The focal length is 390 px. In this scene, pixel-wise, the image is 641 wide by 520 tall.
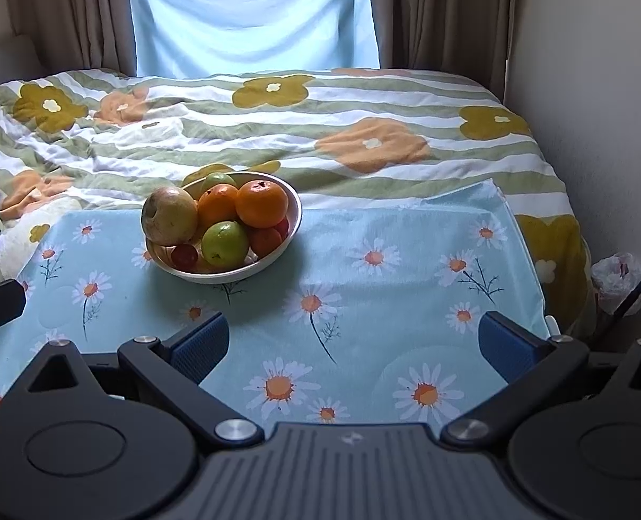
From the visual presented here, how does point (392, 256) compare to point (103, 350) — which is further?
point (392, 256)

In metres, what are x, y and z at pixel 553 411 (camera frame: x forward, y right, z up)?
(0.056, 0.039, -0.028)

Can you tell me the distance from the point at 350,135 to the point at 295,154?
6.36 inches

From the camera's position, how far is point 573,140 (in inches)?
36.82

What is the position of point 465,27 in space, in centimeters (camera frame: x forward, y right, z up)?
(128.4, 56.5, 91.2)

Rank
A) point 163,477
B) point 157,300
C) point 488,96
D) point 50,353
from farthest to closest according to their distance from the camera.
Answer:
point 488,96 → point 157,300 → point 50,353 → point 163,477

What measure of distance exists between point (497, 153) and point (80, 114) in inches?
54.86

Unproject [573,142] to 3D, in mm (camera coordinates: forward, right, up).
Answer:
(936, 729, 328)

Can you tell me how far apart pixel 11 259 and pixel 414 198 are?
3.141ft

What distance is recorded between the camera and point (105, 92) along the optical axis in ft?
4.342

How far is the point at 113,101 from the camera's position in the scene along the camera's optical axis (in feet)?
4.169

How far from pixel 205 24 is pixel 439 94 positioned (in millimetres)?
1070

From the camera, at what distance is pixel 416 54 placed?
141.2cm

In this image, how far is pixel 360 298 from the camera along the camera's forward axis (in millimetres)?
421

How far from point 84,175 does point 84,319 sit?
787 millimetres

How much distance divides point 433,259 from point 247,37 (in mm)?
1498

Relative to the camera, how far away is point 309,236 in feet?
1.612

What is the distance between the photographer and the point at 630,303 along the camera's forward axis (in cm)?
53.2

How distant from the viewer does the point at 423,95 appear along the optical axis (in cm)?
116.9

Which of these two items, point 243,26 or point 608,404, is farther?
point 243,26

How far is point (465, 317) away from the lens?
39.0 centimetres

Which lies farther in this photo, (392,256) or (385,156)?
(385,156)

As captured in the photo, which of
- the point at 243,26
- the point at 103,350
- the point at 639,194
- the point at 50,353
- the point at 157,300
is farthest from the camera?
the point at 243,26
